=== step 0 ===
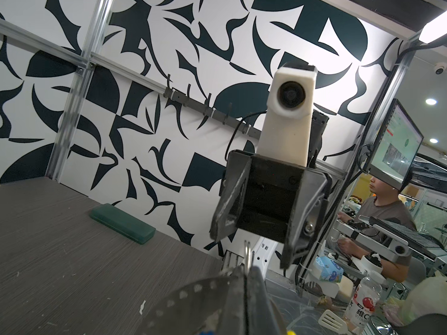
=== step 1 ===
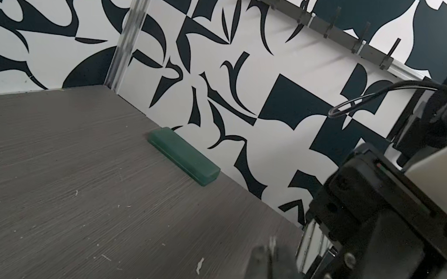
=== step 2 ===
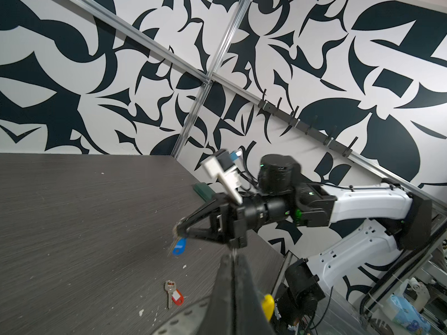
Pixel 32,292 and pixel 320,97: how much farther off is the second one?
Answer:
approximately 39.4 cm
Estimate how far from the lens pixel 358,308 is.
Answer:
approximately 68.3 cm
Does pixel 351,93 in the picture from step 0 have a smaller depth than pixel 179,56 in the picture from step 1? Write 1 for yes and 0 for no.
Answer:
1
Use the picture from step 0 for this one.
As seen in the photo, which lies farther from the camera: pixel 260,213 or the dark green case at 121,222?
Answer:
the dark green case at 121,222
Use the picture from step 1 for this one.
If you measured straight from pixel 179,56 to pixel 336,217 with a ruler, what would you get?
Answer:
approximately 80.5 cm
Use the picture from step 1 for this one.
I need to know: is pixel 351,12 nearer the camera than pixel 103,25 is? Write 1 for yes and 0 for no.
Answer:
1
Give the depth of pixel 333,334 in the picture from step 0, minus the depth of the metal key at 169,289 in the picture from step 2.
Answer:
17.0 cm
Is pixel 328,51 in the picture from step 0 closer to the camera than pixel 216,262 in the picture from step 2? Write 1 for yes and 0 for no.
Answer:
0
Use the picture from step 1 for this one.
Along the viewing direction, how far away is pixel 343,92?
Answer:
approximately 69.9 cm
